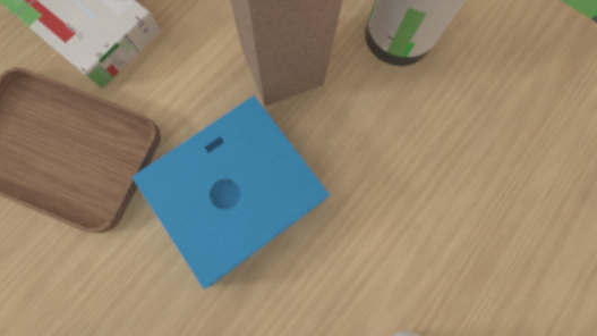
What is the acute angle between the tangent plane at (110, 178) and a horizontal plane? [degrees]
about 0 deg
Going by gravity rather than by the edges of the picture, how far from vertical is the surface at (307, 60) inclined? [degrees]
about 0 deg
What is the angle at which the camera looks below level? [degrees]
about 78 deg
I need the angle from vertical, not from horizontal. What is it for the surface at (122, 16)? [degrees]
about 90 deg
